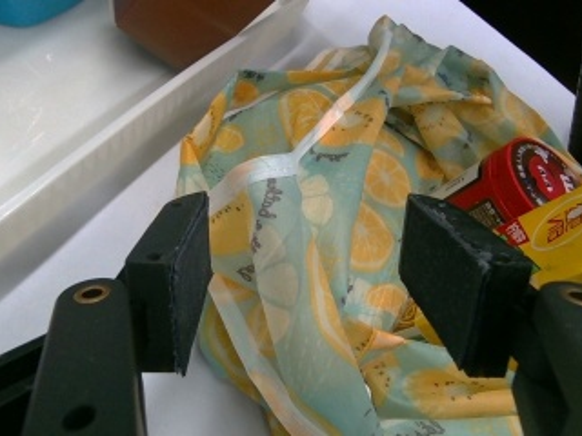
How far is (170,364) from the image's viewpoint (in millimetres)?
72

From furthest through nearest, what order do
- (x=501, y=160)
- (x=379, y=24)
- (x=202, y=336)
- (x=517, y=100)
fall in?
(x=517, y=100)
(x=379, y=24)
(x=501, y=160)
(x=202, y=336)

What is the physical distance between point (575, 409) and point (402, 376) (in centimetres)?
11.9

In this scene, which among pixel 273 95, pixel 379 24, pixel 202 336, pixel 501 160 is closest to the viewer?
pixel 202 336

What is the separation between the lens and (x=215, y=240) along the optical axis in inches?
5.60

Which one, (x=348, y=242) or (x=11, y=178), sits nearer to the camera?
(x=348, y=242)

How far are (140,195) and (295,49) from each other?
0.178 m

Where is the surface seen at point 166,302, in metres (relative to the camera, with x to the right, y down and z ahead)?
(-0.022, 0.015, 0.069)

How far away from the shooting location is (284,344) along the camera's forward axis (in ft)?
0.384

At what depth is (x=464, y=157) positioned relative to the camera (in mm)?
294

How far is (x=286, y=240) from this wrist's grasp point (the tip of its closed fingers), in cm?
1.0

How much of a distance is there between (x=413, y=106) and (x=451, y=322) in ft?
0.798

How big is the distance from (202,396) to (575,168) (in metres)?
0.250

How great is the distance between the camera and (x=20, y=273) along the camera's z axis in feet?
0.514

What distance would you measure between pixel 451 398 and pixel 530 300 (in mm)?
105

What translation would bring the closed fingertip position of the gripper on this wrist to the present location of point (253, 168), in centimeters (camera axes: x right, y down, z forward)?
(-1.5, -1.7, 1.0)

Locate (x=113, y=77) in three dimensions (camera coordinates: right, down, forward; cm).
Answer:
(-10.1, -8.0, 21.8)

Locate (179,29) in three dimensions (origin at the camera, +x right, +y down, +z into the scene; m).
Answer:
(-0.060, -0.102, 0.209)

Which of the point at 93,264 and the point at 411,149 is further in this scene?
the point at 411,149

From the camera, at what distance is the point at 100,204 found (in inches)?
7.27

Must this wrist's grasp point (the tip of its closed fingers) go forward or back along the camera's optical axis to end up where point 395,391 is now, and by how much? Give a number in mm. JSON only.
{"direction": "forward", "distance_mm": 53}

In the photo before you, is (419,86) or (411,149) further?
(411,149)

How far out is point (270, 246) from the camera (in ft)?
0.390

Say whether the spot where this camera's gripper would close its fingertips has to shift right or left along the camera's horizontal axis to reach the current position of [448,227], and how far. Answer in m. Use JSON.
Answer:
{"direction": "right", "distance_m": 0.030}

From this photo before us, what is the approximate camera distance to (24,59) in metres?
0.198

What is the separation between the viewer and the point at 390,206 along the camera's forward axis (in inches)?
10.66

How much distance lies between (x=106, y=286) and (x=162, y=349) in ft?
0.051
